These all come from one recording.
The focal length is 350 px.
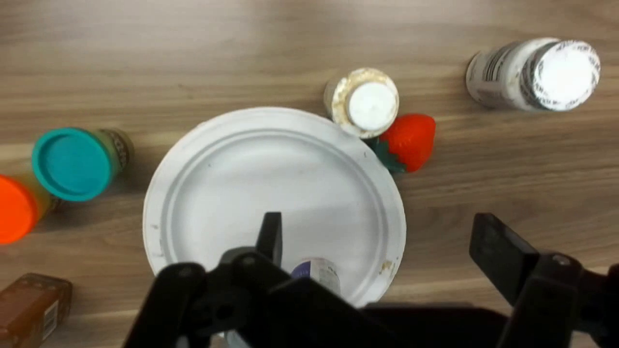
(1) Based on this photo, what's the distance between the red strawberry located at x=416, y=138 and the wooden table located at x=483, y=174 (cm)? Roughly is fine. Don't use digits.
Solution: ten centimetres
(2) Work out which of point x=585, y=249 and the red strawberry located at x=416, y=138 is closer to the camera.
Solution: the red strawberry located at x=416, y=138
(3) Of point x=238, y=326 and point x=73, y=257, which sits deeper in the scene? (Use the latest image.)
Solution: point x=73, y=257
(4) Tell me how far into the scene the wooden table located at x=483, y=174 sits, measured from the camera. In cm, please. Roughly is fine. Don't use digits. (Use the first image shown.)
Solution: thirty-one centimetres
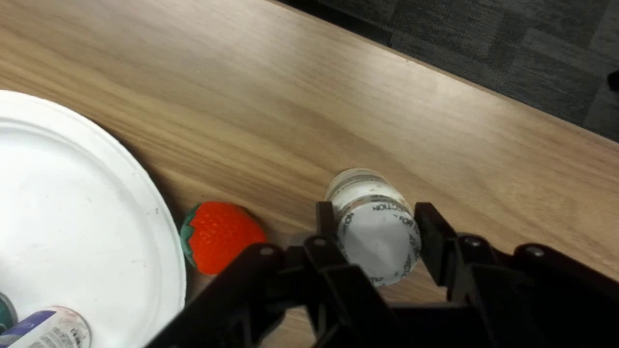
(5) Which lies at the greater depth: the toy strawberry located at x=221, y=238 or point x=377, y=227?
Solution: the toy strawberry located at x=221, y=238
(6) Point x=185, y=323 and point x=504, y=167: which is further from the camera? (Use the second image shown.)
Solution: point x=504, y=167
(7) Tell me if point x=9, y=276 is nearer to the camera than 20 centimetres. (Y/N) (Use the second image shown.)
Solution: N
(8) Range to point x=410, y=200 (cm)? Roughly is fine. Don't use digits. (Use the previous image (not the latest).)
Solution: thirty-two centimetres
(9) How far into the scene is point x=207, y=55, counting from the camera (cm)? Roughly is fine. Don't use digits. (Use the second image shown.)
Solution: twenty-two centimetres
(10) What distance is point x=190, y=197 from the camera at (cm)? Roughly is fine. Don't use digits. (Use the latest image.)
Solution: twenty-four centimetres
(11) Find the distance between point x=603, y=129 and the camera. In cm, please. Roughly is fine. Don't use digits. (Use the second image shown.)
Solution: one hundred thirty-three centimetres
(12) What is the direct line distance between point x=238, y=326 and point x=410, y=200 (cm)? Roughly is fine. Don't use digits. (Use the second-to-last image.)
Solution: twenty-three centimetres
